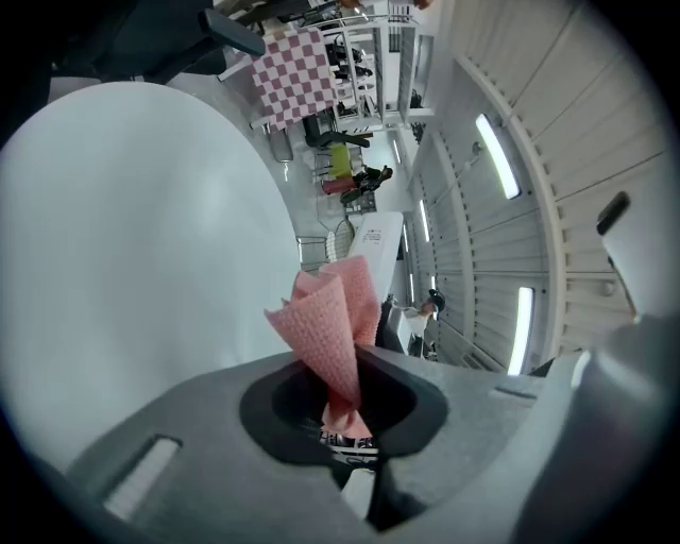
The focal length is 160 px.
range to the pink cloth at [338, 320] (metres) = 0.07
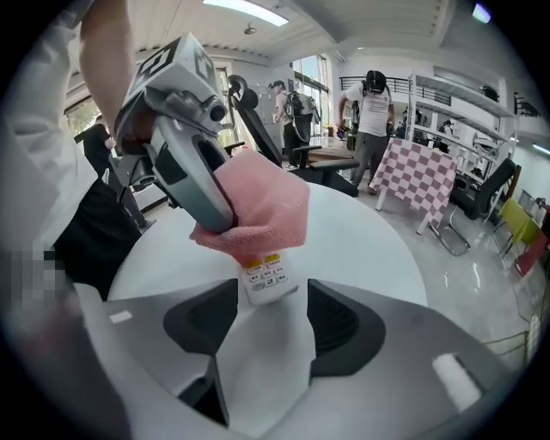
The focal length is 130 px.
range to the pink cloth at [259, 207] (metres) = 0.10
